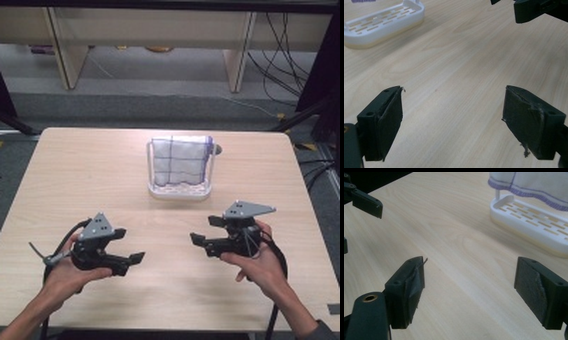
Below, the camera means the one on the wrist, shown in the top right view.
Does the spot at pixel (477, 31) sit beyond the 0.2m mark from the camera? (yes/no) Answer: Yes
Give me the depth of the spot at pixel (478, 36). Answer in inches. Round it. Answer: The depth of the spot at pixel (478, 36) is 12in.
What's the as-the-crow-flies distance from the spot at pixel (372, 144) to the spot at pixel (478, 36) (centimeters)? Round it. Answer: Straight-line distance, the spot at pixel (372, 144) to the spot at pixel (478, 36): 29cm.
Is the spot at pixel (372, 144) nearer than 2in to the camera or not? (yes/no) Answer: No
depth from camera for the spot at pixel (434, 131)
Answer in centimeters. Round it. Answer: From the lens, the spot at pixel (434, 131) is about 17cm away.
